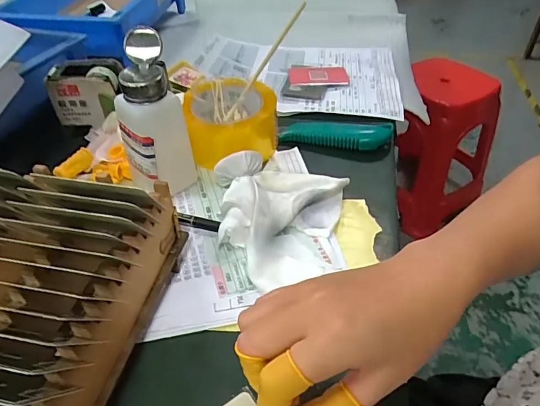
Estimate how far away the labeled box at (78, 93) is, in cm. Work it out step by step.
Endpoints: (45, 88), (119, 88)
Physical span ≈ 8.8 cm
Span in pixels = 119 − 45 = 74 px
Focal length ≈ 420 px
Depth = focal length × physical span ÷ span in pixels = 420 × 8.8 ÷ 74 = 49.9 cm
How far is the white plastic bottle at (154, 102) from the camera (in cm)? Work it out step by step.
Endpoints: (134, 28), (172, 195)
Physical span ≈ 16.4 cm
Span in pixels = √((172 − 134)² + (195 − 28)²) = 171 px
Depth = focal length × physical span ÷ span in pixels = 420 × 16.4 ÷ 171 = 40.3 cm
